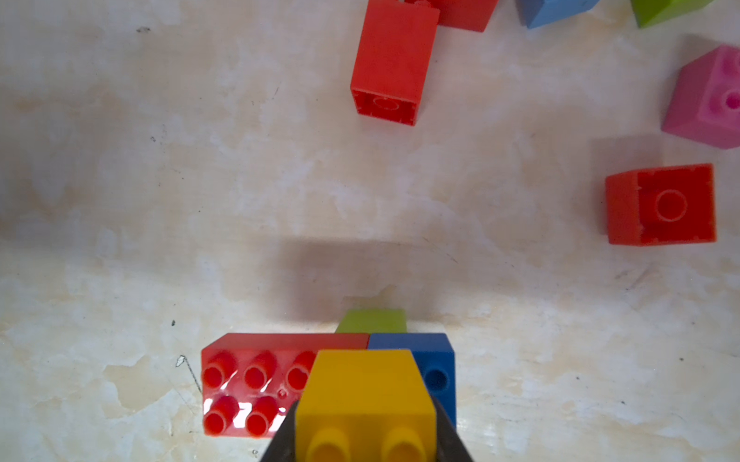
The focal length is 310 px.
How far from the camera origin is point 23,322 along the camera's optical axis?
0.19 m

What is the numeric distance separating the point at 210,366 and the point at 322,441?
2.79 inches

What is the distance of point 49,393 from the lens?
0.612 feet

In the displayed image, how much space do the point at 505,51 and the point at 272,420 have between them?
0.19m

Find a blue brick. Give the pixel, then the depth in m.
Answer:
[436,372], 0.111 m

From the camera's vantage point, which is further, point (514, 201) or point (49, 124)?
point (49, 124)

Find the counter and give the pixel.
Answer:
[75,213]

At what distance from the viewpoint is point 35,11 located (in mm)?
186

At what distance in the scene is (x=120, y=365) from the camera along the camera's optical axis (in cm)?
18.3

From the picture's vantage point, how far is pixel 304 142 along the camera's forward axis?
0.17 m

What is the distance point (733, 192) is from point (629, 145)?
0.175ft

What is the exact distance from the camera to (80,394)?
18.5 centimetres

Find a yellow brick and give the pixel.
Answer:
[366,453]

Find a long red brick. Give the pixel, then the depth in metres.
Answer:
(245, 386), 0.115 metres

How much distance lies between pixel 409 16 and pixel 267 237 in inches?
4.85

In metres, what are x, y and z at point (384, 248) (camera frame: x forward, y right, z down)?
(0.171, 0.008, 0.009)

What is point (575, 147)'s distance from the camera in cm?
16.3

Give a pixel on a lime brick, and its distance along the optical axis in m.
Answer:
[373,321], 0.157 m

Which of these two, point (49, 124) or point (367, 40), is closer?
point (367, 40)

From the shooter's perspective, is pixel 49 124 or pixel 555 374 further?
pixel 49 124

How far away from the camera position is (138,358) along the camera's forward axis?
7.16 inches

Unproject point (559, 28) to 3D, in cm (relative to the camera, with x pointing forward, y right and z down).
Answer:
(16.4, 9.7, -9.7)
